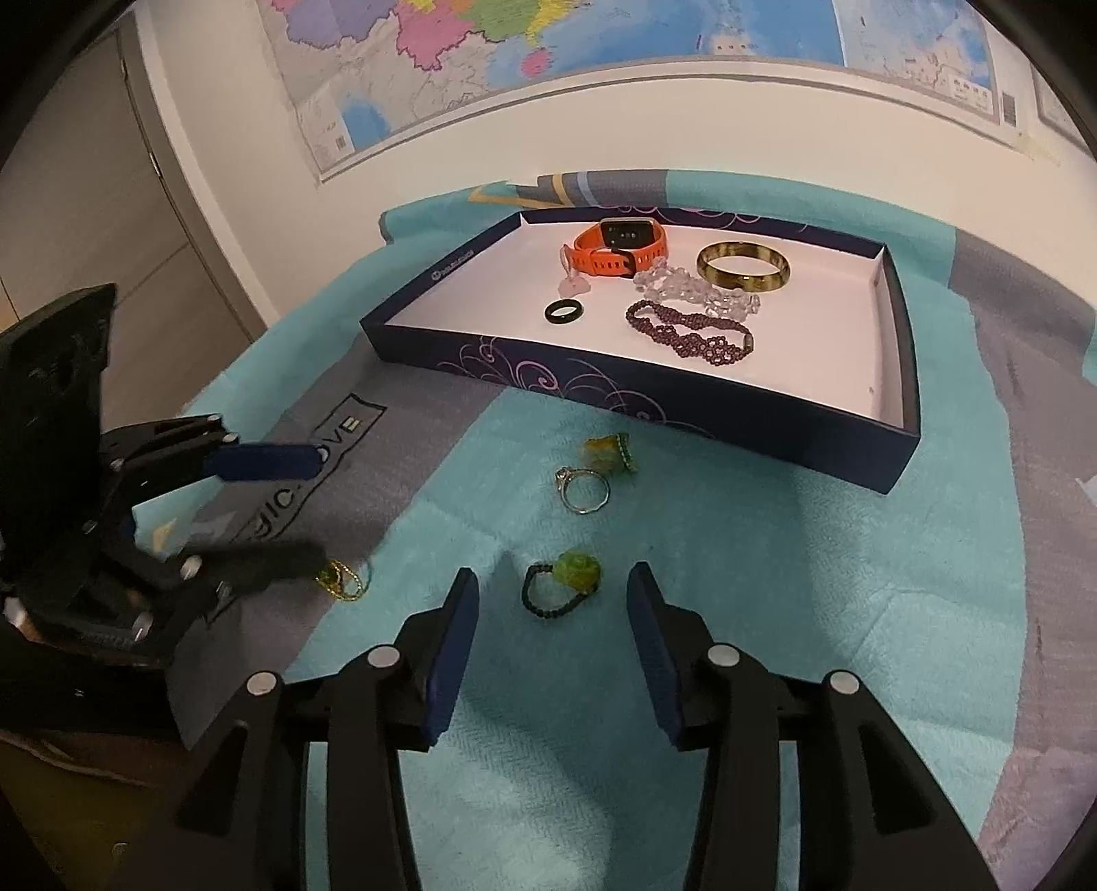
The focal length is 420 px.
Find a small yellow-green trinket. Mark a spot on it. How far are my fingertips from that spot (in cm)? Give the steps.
Where the fingertips would meet: at (554, 589), depth ~ 12.9 cm
Small yellow-green trinket: at (576, 570), depth ~ 12.6 cm
Ahead = object depth - fingertip depth = 12.6 - 12.9 = -0.3 cm
Right of the fingertips ~ 0.7 cm
Down from the fingertips ~ -0.7 cm
Straight-line distance = sqrt(ahead**2 + right**2 + down**2) = sqrt((-0.3)**2 + 0.7**2 + (-0.7)**2) = 1.0 cm
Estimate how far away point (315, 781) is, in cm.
10.1
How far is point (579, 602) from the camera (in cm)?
12.8
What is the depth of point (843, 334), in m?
0.173
